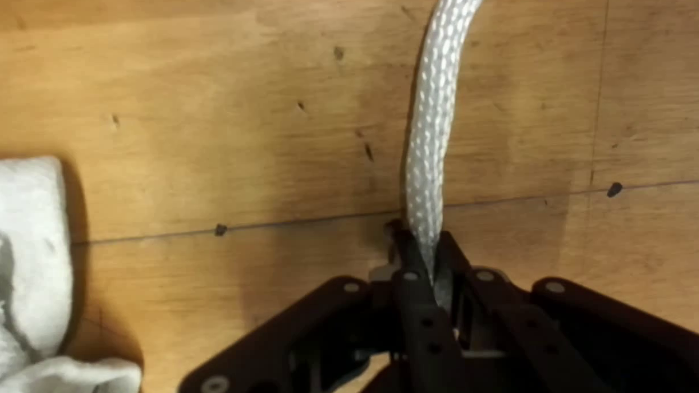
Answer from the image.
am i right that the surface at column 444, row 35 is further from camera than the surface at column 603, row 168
No.

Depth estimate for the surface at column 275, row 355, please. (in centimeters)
9.2

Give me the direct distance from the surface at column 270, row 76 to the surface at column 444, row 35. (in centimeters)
6.1

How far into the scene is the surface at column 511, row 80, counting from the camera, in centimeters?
15.6

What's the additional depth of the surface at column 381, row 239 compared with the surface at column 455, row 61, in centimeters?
2.5

